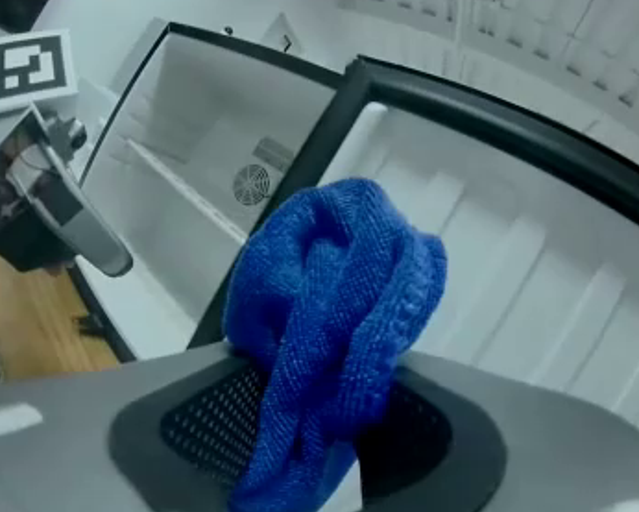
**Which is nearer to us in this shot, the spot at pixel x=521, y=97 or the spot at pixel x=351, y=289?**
the spot at pixel x=351, y=289

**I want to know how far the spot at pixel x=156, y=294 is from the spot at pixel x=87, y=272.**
125 mm

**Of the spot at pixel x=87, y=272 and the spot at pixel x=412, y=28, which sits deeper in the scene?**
the spot at pixel x=412, y=28

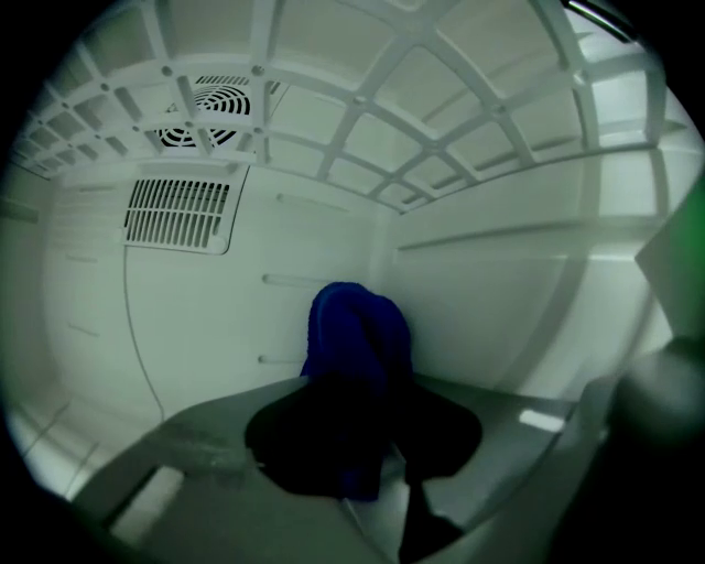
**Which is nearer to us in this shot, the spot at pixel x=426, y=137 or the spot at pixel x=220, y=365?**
the spot at pixel x=426, y=137

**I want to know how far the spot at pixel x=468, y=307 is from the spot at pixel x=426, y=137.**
88 mm

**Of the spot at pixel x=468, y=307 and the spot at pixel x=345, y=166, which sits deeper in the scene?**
the spot at pixel x=345, y=166

